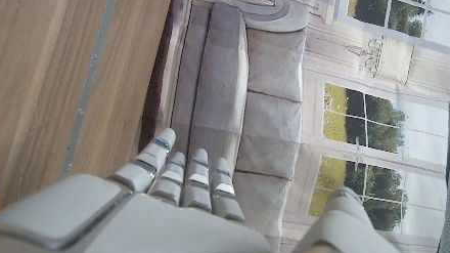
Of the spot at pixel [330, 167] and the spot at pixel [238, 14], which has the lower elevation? spot at pixel [238, 14]
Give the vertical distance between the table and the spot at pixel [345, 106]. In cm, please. 49.8
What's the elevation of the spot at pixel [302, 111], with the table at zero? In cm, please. 37.7
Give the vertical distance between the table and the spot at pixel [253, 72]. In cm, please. 23.6
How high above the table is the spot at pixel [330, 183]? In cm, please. 48.4
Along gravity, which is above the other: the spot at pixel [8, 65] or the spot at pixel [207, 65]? spot at pixel [207, 65]
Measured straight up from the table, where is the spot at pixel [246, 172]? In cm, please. 27.3
